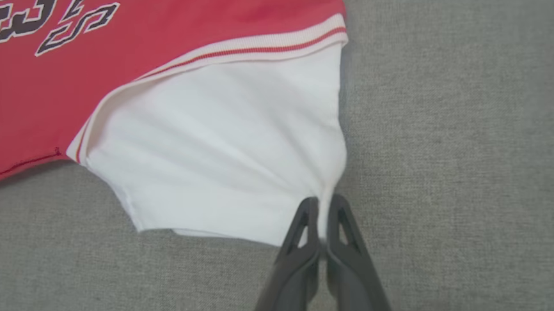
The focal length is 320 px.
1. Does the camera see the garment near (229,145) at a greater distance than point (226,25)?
No
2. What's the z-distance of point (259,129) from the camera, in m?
0.144 m, roughly.
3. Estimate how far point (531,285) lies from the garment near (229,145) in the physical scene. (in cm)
The distance is about 13.8 cm.
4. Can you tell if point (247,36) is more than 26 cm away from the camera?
No
